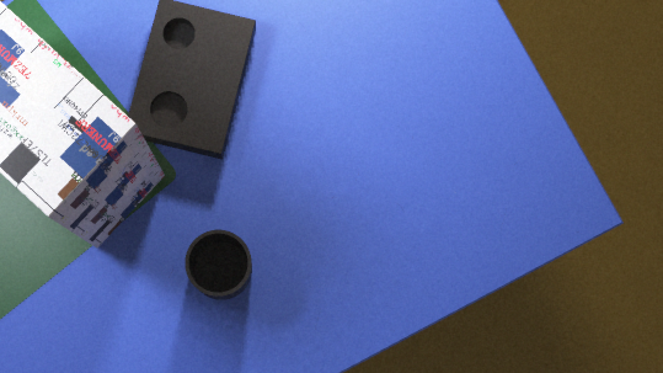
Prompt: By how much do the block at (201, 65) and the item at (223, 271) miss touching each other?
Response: 8.2 cm

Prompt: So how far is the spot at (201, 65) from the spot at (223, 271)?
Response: 21.0 cm

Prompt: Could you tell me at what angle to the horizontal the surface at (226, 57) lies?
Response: 0 deg

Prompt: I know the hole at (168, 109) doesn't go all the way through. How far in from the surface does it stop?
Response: 1.2 cm

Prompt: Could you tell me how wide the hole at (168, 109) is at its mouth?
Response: 3.8 cm

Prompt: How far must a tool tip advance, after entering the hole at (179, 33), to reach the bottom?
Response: 1.8 cm

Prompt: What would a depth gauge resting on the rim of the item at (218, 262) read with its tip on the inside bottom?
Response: 7.8 cm

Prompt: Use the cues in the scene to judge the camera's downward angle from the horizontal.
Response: 81 deg

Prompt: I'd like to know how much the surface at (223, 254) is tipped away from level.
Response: 0 deg

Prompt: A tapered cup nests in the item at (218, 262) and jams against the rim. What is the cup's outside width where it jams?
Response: 5.6 cm

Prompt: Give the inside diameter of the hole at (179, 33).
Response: 3.3 cm

